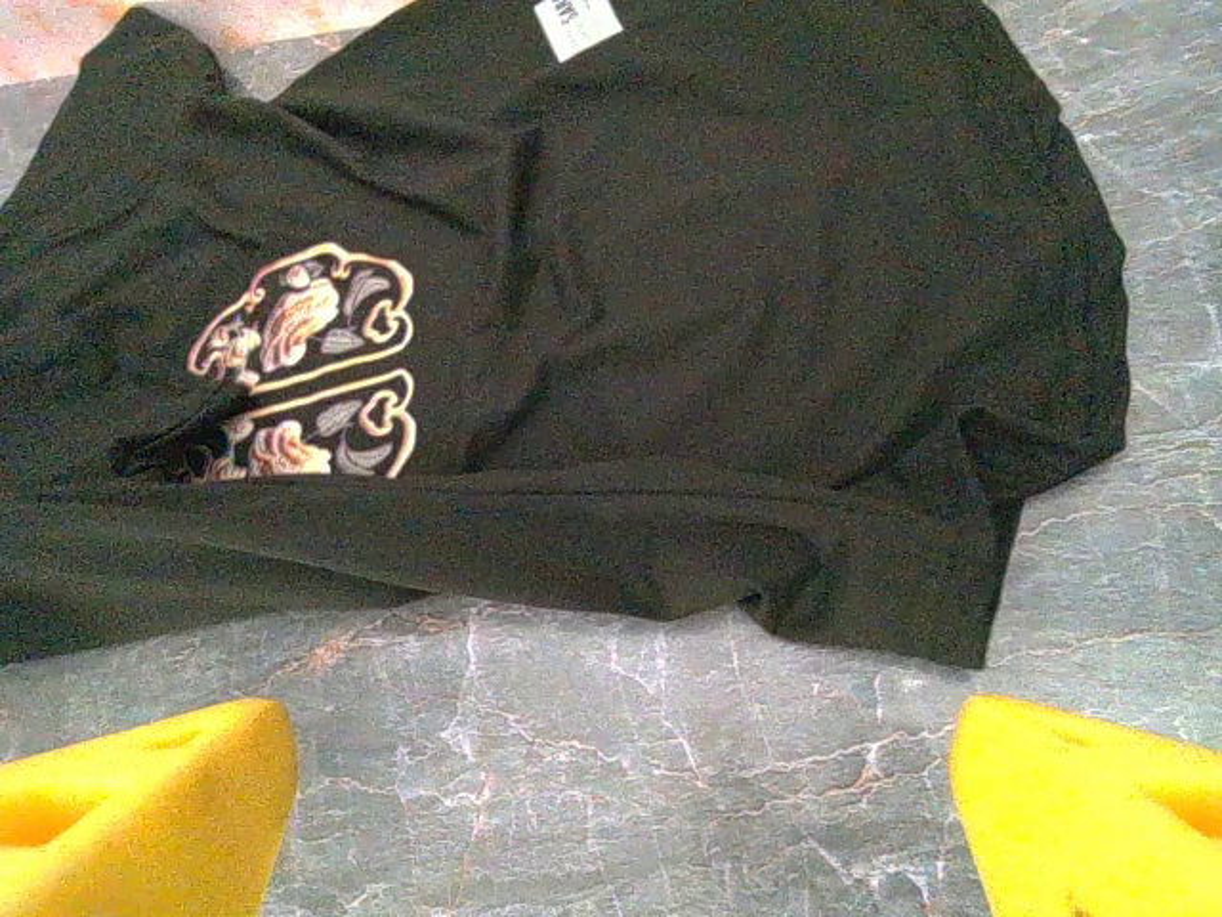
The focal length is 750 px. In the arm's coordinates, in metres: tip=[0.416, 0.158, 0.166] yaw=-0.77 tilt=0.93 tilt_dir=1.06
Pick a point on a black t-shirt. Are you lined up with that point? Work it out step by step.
Black t-shirt: pixel (711, 310)
Spot straight below the gripper: (778, 768)
Gap right in the image: about -0.011 m
Gap up in the image: about 0.159 m
Image right, in the arm's axes = (cos(yaw), sin(yaw)) = (cos(-0.77), sin(-0.77)) = (0.718, -0.696)
Image up, in the arm's axes = (-sin(yaw), cos(yaw)) = (0.696, 0.718)
Move = gap right * image right + gap up * image up = -0.011 * (0.718, -0.696) + 0.159 * (0.696, 0.718) = (0.103, 0.122) m
Target = tip + move = (0.416, 0.158) + (0.103, 0.122) = (0.519, 0.280) m
Distance to move = sqrt(0.103^2 + 0.122^2) = 0.160 m
Lined up (within 0.02 m)? 0.160 >= 0.02, so no
